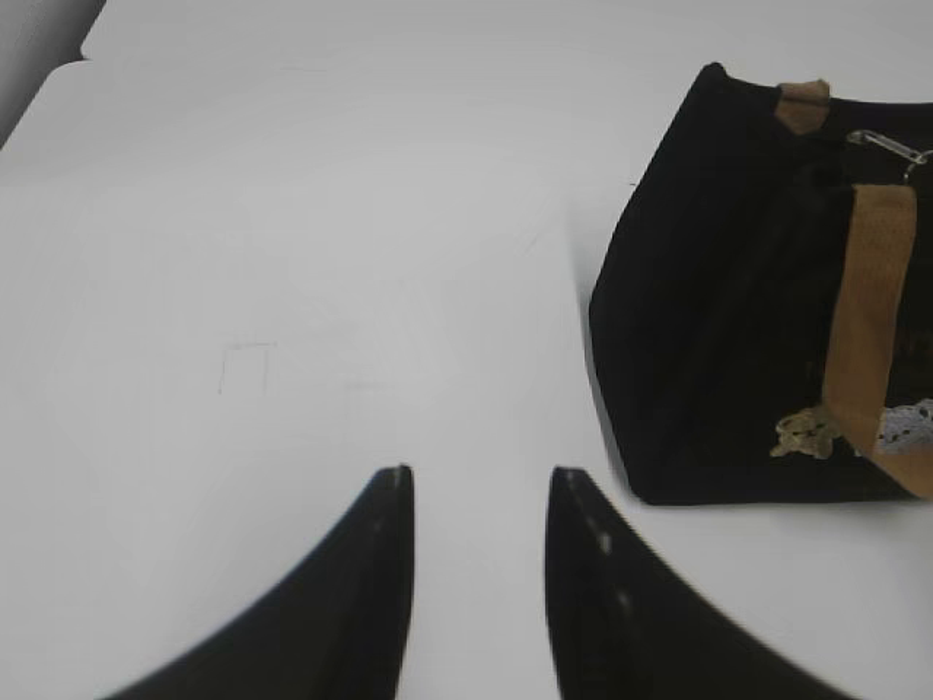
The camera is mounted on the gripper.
Operator: you're the gripper. is the bag at x=728, y=290 less than 7 centimetres from your fingertips?
Robot: Nope
